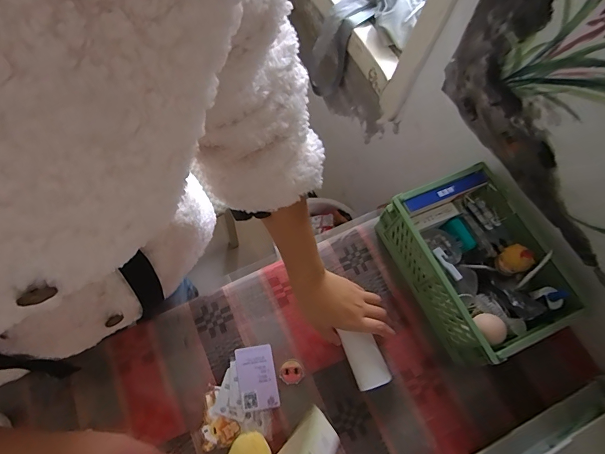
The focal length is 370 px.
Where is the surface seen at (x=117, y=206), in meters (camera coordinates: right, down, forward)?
(-0.098, -0.010, 0.189)

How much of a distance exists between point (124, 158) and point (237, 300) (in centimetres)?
43.1

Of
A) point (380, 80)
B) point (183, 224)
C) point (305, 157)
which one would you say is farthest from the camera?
point (380, 80)

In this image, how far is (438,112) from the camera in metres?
0.701

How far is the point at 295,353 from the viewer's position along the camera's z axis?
56.1 cm

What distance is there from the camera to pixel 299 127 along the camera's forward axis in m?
0.366

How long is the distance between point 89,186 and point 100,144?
23mm

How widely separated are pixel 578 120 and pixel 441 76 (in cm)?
23.2

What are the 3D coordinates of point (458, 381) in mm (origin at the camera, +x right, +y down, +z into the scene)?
(227, 228, 576)

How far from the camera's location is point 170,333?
0.551 metres

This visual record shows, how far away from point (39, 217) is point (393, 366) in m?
0.523

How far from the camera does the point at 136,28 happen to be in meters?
0.153

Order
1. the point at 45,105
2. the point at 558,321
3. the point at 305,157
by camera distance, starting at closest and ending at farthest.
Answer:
1. the point at 45,105
2. the point at 305,157
3. the point at 558,321

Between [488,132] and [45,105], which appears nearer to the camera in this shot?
[45,105]

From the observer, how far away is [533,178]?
1.875 feet

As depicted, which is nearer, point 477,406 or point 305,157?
point 305,157

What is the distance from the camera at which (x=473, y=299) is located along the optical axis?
1.849ft

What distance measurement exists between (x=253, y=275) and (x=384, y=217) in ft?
0.764

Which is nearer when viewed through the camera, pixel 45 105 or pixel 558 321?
pixel 45 105

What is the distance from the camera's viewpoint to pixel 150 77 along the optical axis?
0.164 meters

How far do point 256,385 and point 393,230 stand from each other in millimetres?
311

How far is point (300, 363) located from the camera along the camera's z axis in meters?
0.554

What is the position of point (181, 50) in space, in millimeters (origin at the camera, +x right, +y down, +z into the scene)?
(-55, -79, 163)
